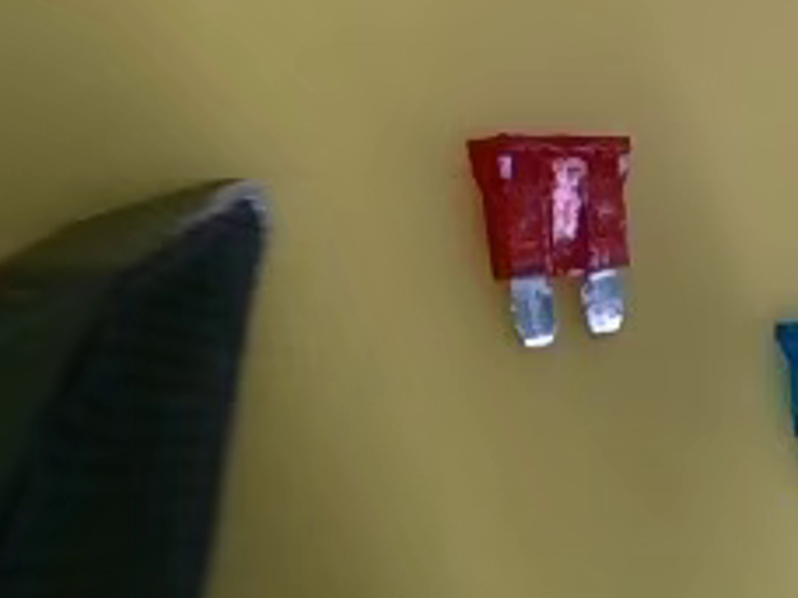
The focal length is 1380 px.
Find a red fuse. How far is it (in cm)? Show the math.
Position in the image: (558, 225)
Edges: (549, 138), (549, 340)
Span in the image = 340 - 138 = 202 px
Actual span ≈ 1.9 cm
Depth = focal length × actual span / span in the image = 1380 × 1.9 / 202 = 13.0 cm
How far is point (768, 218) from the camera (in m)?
0.16
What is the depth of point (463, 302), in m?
0.12
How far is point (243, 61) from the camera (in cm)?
11.1
